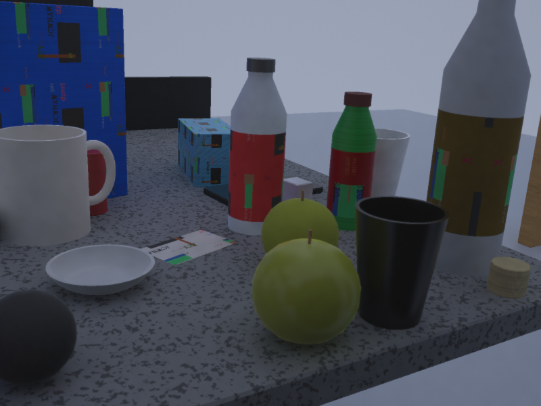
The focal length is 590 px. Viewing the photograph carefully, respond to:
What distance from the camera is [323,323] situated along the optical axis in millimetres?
391

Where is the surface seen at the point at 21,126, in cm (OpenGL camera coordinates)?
(-26.0, 7.9, -61.4)

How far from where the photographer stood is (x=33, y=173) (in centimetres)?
55.5

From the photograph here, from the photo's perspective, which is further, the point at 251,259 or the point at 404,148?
the point at 404,148

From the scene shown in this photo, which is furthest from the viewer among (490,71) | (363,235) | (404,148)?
(404,148)

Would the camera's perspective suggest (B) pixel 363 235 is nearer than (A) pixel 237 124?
Yes

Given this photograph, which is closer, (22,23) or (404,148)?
(22,23)

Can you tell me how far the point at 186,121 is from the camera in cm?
87.6

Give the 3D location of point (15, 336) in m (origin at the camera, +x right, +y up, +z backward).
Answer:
(-0.145, -0.076, -0.334)

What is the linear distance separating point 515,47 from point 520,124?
2.67 inches

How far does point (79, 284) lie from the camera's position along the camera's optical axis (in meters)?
0.455

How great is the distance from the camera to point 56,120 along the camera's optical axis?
664 mm

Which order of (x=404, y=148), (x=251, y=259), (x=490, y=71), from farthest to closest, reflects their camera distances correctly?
1. (x=404, y=148)
2. (x=251, y=259)
3. (x=490, y=71)

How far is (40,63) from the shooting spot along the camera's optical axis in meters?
0.636

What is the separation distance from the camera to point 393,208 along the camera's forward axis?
0.479 m

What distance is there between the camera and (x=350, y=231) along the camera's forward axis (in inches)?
26.10

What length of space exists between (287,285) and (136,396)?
0.116m

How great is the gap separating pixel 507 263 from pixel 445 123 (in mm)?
136

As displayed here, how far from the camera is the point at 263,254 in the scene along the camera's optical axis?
583 mm

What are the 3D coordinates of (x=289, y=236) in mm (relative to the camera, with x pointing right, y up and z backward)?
(17, -29, -511)

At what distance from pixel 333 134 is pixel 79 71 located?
29.7 centimetres

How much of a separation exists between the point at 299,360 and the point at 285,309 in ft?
0.131

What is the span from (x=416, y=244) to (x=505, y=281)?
139 mm
